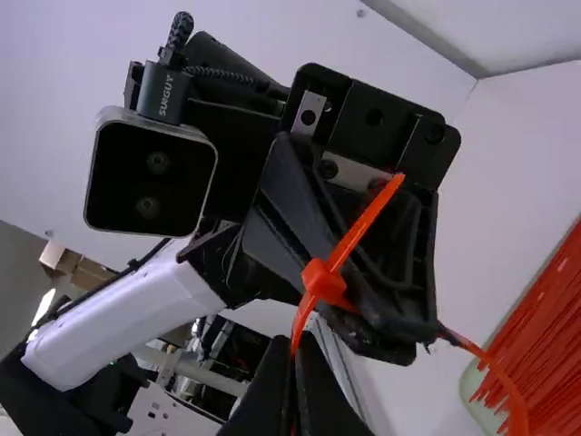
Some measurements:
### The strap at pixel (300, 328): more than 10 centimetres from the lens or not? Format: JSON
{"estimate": false}

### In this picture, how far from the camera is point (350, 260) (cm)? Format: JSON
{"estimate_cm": 8.9}

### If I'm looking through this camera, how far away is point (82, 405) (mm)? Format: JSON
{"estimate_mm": 311}

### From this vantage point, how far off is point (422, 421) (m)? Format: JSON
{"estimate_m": 0.498}

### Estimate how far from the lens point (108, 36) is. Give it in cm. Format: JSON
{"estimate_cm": 69.1}

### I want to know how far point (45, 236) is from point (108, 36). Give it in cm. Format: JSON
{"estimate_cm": 45.2}

